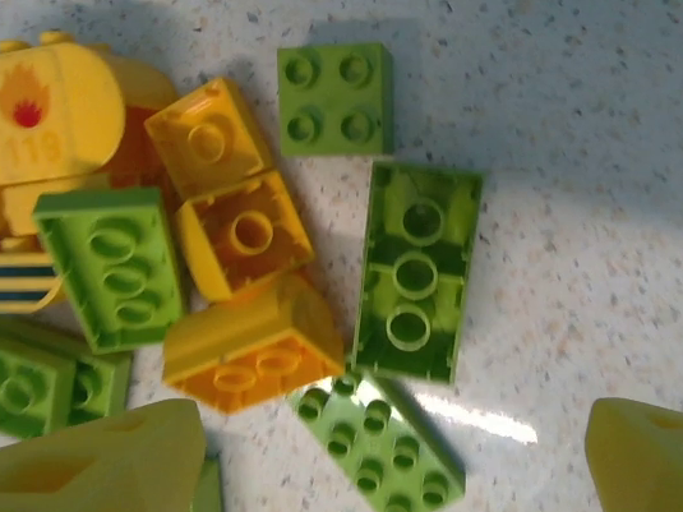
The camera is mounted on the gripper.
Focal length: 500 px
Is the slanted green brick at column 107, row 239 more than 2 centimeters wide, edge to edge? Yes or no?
Yes.

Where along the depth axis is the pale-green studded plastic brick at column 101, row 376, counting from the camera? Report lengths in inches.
7.3 inches.

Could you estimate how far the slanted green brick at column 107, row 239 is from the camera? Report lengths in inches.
5.9 inches.

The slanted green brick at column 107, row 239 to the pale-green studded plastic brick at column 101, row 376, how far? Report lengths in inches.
2.6 inches.

